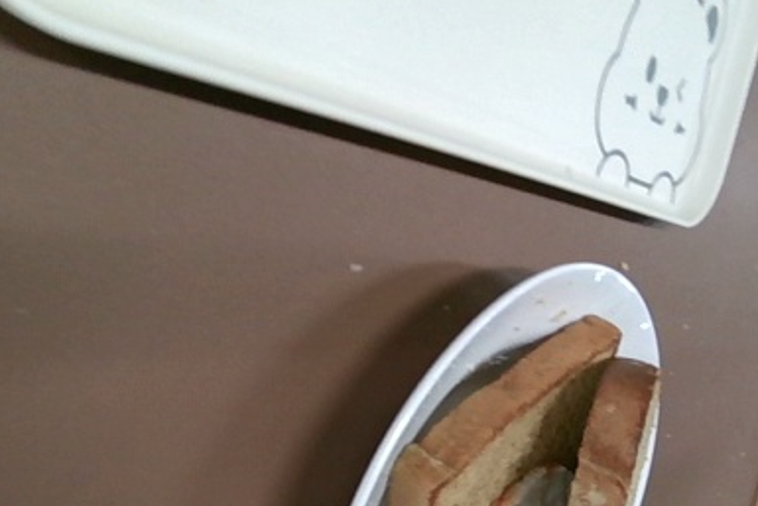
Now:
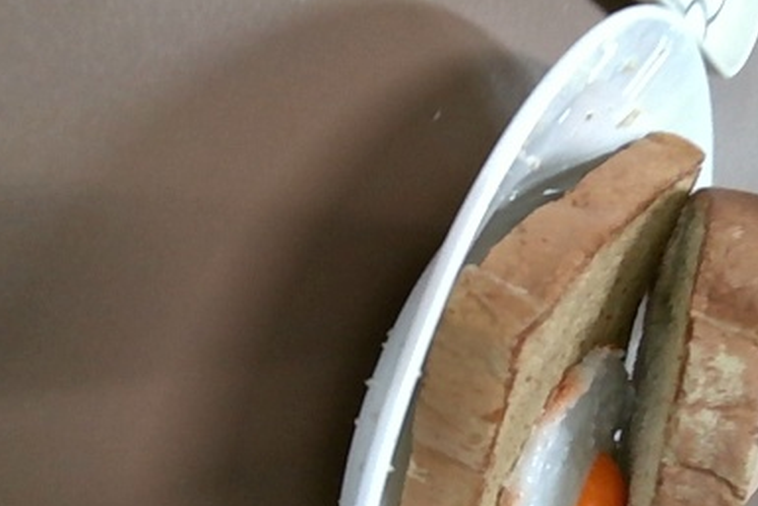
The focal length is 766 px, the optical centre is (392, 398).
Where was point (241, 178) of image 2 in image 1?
[320, 375]
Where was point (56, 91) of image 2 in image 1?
[229, 356]
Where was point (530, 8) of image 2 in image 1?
[513, 227]
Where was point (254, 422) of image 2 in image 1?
out of view
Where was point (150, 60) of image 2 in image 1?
[275, 328]
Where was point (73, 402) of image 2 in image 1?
out of view
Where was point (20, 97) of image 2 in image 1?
[214, 363]
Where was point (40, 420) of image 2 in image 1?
out of view
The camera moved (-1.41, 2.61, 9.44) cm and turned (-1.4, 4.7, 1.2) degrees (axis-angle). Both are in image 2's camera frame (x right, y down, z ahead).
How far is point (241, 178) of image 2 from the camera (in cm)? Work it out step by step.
Match in image 1: (320, 375)
Lens distortion: small
With the camera's turn undone = (320, 375) rotated by (1.4, -4.7, -1.2) degrees = (255, 358)
Disparity in y = 358 - 178 = 180 px
Pixels from centre = 358 - 398 = -40 px
Depth = (focal length × move down - pixels from centre × move ahead) / disparity = (766 × 2.61 - (-40) × 9.44) / 180 = (1999.26 - (-377.6)) / 180 = 2376.86 / 180 = 13.2 cm
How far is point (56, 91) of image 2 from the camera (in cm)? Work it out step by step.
Match in image 1: (229, 356)
Lens distortion: small
With the camera's turn undone = (229, 356) rotated by (1.4, -4.7, -1.2) degrees = (161, 340)
Disparity in y = 340 - 91 = 249 px
Pixels from centre = 340 - 398 = -58 px
Depth = (focal length × move down - pixels from centre × move ahead) / disparity = (766 × 2.61 - (-58) × 9.44) / 249 = (1999.26 - (-547.52)) / 249 = 2546.78 / 249 = 10.2 cm
